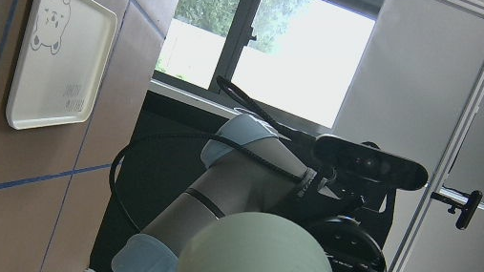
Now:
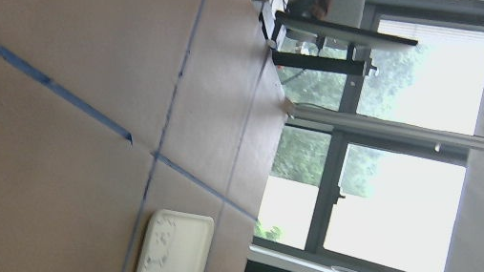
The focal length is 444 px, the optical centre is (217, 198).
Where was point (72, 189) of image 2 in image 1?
out of view
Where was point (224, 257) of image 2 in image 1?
[126, 68]
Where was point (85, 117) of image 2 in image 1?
out of view
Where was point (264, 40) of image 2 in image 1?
out of view
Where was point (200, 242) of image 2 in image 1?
[100, 40]
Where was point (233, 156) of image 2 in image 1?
out of view
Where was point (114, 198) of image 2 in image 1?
out of view
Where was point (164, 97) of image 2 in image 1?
out of view
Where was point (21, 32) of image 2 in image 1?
out of view
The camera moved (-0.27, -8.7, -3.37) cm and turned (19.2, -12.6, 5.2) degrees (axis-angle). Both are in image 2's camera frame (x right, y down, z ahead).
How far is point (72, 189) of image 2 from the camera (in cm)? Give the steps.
In image 1: out of view, so can't triangulate
Depth ≈ 53.2 cm
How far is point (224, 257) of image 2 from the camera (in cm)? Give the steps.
In image 1: (126, 68)
Lens distortion: small
With the camera's turn undone = (126, 68) rotated by (-19.2, 12.6, -5.2) degrees = (223, 226)
Shift in y = 226 - 257 = -31 px
Pixels from centre = 226 - 198 = 28 px
Depth = (focal length * move down - pixels from centre * move ahead) / shift = (444 * (-8.7) - 28 * (-3.37)) / (-31) = (-3862.8 - (-94.36)) / (-31) = -3768.44 / (-31) = 121.6 cm
